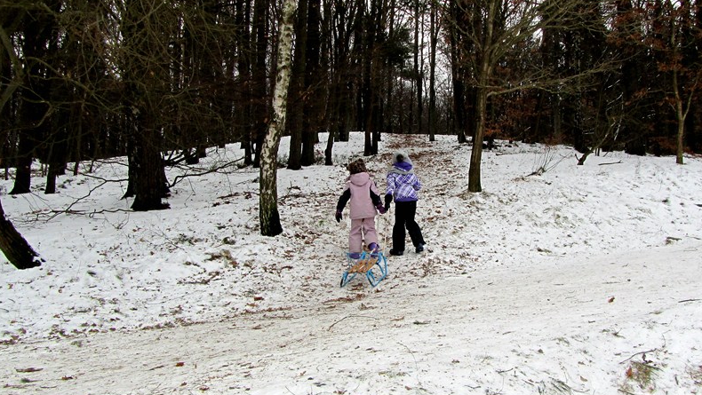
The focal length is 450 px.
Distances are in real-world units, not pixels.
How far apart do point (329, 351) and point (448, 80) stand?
3612 cm

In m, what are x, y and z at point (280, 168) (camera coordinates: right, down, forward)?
(-2.86, -1.19, 18.63)

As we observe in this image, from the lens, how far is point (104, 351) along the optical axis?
5.05m

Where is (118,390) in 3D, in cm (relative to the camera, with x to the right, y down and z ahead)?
(-187, 156, 371)

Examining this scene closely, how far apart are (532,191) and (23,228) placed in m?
11.3

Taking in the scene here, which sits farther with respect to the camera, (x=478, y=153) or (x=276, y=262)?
(x=478, y=153)

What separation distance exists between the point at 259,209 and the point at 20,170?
9.60 metres

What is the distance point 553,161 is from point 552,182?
5329 mm

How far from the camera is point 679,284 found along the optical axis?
228 inches

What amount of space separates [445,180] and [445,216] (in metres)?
4.30

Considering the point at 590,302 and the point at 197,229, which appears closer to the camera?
the point at 590,302

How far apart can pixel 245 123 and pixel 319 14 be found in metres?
7.81

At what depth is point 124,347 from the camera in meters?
5.19

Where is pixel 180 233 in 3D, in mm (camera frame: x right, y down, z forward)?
(-3242, 703, 8777)

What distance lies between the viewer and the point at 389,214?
1063cm

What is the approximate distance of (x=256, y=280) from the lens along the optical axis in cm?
747

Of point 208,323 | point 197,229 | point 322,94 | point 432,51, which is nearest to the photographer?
point 208,323

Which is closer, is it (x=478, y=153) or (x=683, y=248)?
(x=683, y=248)

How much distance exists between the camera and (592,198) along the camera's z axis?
1060cm

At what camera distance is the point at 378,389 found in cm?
322

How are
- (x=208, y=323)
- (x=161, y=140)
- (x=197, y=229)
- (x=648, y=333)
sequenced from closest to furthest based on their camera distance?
(x=648, y=333) → (x=208, y=323) → (x=197, y=229) → (x=161, y=140)

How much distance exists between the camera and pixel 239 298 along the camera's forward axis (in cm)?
686

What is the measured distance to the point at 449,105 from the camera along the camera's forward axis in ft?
161
